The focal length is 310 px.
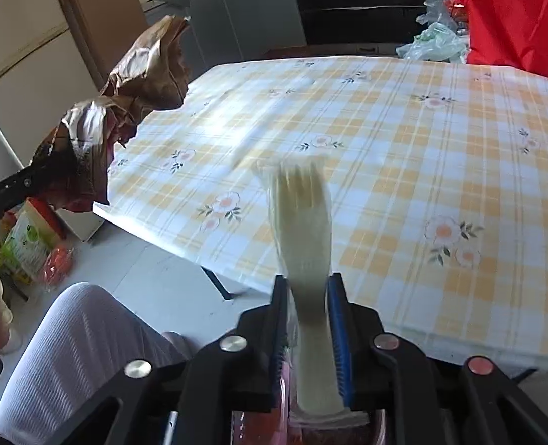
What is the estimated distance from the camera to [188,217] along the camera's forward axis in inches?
16.15

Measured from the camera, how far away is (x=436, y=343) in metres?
0.221

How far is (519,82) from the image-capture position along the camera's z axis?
424mm

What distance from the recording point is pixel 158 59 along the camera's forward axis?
18.6 centimetres

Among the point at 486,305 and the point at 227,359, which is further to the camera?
the point at 486,305

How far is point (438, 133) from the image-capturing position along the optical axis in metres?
0.386

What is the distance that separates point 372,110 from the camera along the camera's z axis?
0.466 metres

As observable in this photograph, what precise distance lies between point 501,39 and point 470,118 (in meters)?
0.269

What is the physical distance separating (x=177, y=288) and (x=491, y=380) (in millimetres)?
1015

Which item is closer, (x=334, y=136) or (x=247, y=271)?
(x=247, y=271)

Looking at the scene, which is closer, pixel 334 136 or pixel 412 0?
pixel 334 136

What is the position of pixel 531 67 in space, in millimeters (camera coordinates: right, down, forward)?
(533, -324, 416)

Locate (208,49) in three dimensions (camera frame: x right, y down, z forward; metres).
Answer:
(-0.431, -1.056, 1.666)

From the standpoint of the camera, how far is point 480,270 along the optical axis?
0.794 feet

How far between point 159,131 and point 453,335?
2.166ft

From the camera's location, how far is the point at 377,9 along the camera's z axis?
5.208ft

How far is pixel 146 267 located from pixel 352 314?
111.7 cm

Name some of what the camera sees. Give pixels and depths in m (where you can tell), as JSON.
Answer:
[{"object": "floor", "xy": [101, 261], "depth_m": 1.186}, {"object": "fridge", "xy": [14, 38]}, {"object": "clear sleeve", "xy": [303, 229]}, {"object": "yellow checked floral cloth", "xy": [457, 169], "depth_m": 0.333}]
